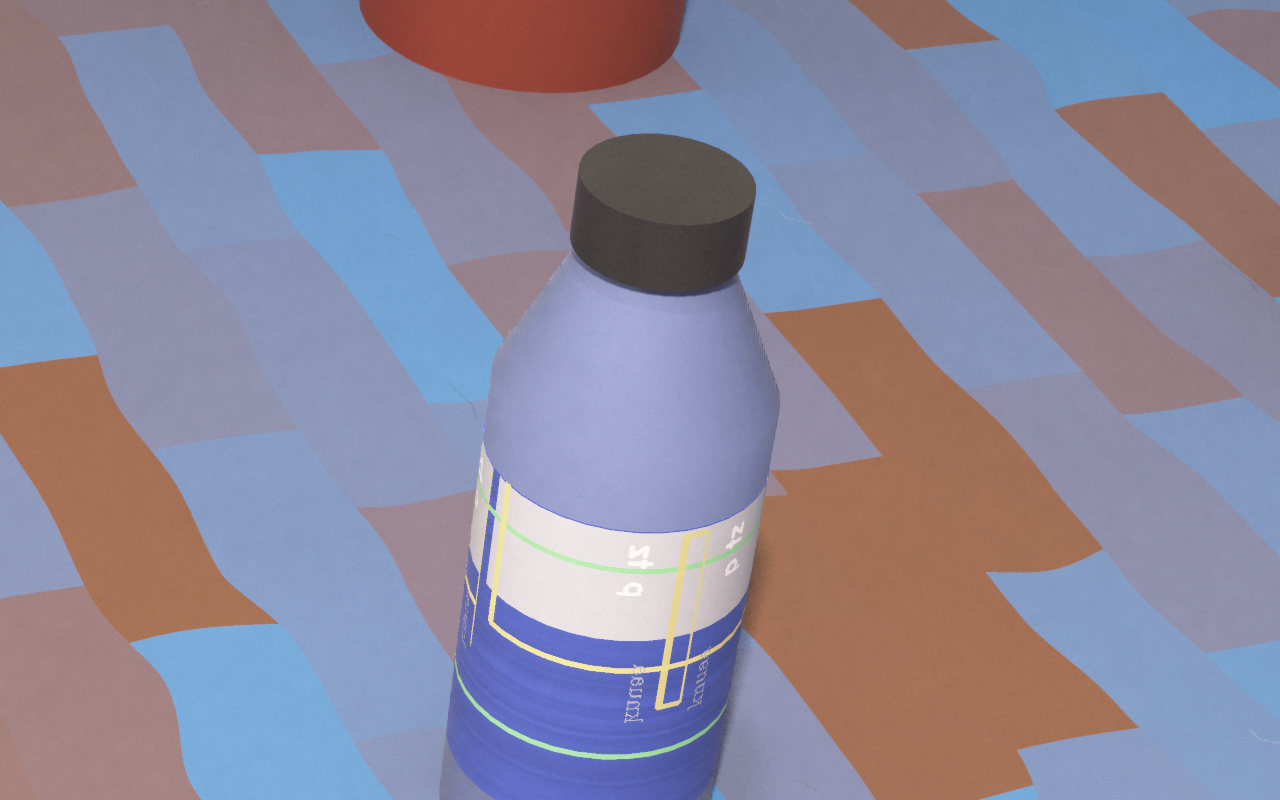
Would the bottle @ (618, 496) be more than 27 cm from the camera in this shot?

Yes

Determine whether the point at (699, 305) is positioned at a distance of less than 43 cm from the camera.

No

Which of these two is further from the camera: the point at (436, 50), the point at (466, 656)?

The more distant is the point at (436, 50).

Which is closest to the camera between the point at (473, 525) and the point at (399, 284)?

Going with the point at (473, 525).

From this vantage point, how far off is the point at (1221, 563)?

I'd say 78.5 cm.

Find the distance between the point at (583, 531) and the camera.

It's 62.9 cm away.

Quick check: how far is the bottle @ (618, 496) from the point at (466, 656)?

It's about 5.6 cm.

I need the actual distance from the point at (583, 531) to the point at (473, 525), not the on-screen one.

About 3.2 cm.

